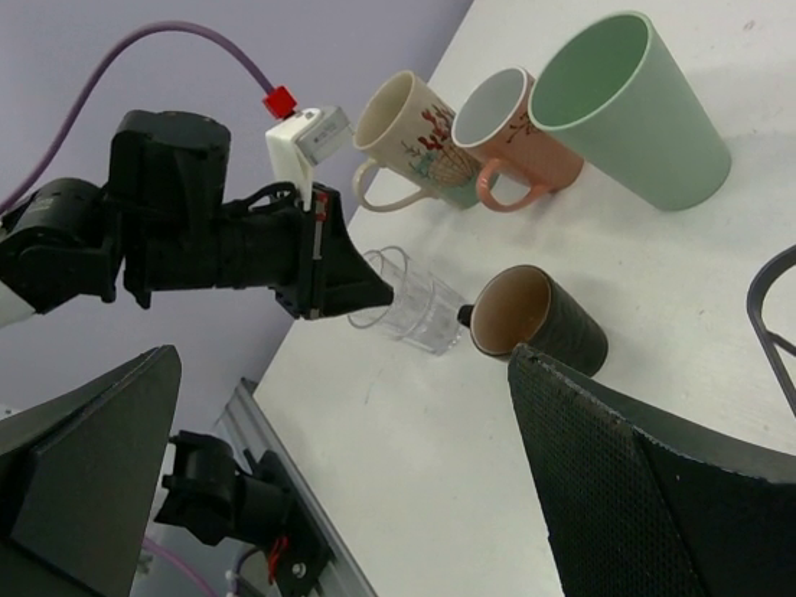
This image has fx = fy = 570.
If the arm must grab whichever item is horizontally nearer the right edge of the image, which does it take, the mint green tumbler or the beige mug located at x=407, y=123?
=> the mint green tumbler
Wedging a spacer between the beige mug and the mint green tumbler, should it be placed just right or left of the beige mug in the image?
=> right
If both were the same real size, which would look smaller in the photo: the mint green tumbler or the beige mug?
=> the beige mug
